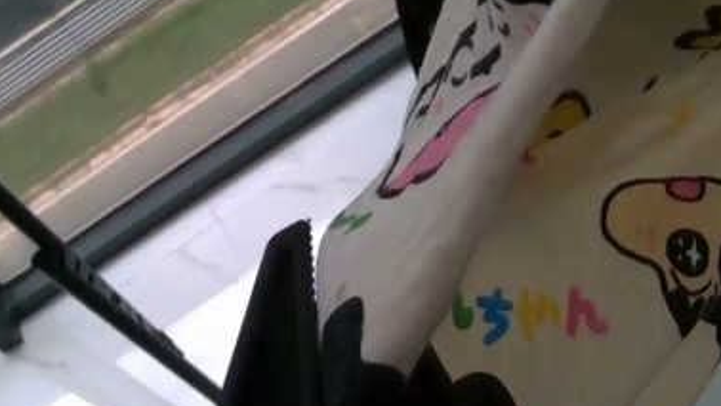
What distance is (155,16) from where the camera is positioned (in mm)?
1165

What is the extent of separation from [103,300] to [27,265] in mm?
789

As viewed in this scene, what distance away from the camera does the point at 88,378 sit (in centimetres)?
108.5

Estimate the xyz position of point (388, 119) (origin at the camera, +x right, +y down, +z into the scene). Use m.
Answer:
(0.052, -0.170, 1.321)

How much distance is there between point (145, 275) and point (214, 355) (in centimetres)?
24.6

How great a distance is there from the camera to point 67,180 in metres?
1.22

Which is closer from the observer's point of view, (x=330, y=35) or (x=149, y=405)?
(x=149, y=405)

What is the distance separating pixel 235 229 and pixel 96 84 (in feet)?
1.28

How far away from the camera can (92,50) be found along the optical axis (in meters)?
1.12

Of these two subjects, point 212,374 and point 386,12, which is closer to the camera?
point 212,374

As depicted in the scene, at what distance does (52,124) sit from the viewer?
1151 mm

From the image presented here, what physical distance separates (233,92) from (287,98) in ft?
0.38

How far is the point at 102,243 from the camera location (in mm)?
1243

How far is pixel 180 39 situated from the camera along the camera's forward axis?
121.7cm

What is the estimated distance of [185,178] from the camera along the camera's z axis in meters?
1.30

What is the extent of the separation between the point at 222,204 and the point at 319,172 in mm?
213

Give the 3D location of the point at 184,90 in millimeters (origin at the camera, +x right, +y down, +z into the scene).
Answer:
(-366, -234, 1277)

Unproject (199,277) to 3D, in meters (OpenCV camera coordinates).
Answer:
(-0.318, 0.146, 1.196)

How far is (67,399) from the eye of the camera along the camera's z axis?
106.6cm

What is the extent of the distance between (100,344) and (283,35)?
741 mm
